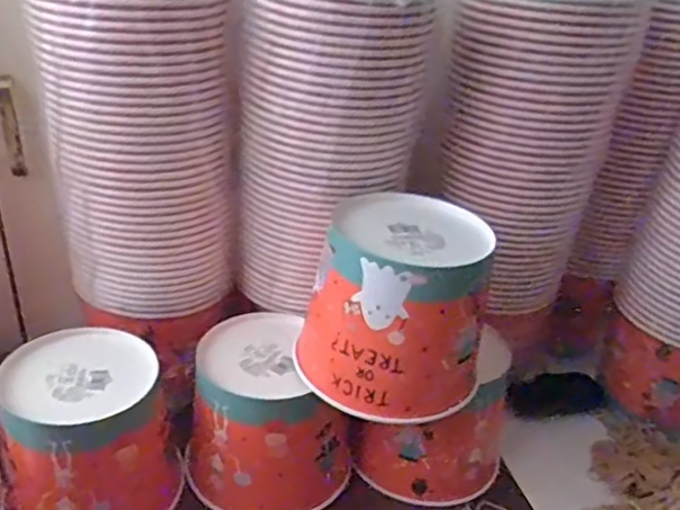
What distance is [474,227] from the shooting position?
555mm

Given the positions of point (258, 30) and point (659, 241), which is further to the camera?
point (659, 241)

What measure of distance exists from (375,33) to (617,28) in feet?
0.723

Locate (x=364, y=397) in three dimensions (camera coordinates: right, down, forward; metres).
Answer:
(0.019, 0.117, 0.529)

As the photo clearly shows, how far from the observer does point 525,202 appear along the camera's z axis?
67.8 centimetres

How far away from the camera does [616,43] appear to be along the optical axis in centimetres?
60.4

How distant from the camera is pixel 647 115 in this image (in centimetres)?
73.2

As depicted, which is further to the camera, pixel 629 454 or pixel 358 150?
pixel 629 454

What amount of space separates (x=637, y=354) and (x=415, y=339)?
381 mm

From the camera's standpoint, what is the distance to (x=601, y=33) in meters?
0.595

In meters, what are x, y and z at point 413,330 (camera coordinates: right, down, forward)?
(0.056, 0.058, 0.503)

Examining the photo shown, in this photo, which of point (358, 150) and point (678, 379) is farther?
point (678, 379)

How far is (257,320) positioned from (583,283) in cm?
39.6

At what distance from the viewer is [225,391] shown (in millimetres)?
550

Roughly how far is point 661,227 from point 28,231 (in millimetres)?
736

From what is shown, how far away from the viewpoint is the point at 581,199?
2.196 ft

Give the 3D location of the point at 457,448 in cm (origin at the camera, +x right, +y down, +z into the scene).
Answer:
(11.3, 18.8, 63.0)

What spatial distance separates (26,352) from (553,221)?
517 millimetres

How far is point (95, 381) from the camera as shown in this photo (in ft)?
1.830

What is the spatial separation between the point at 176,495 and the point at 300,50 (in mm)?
408

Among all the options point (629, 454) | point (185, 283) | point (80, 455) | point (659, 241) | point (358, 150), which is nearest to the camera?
point (80, 455)

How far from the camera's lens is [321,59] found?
1.759 feet

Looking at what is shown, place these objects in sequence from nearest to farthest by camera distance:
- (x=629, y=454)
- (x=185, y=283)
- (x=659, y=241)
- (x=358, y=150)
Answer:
(x=358, y=150)
(x=185, y=283)
(x=629, y=454)
(x=659, y=241)
